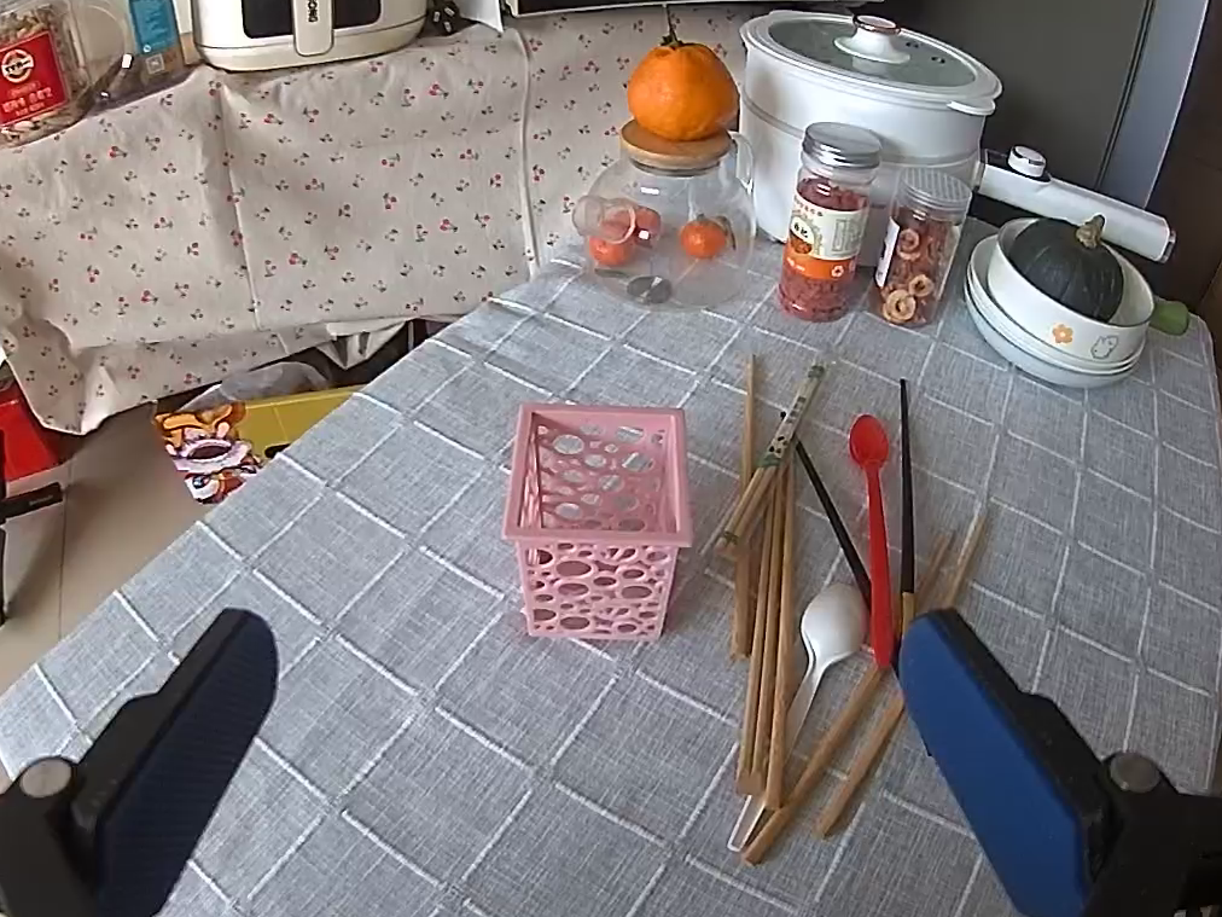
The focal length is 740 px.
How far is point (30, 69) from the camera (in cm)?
47.0
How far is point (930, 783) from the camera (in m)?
0.301
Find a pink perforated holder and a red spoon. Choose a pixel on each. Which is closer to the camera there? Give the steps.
Pink perforated holder: pixel (621, 559), depth ≈ 31.0 cm
Red spoon: pixel (870, 450), depth ≈ 45.3 cm
Depths: 31.0 < 45.3
Closer: pink perforated holder
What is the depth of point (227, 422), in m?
0.665
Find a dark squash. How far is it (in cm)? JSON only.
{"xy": [1064, 259], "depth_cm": 46.1}
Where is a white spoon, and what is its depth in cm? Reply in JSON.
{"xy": [836, 614], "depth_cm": 36.3}
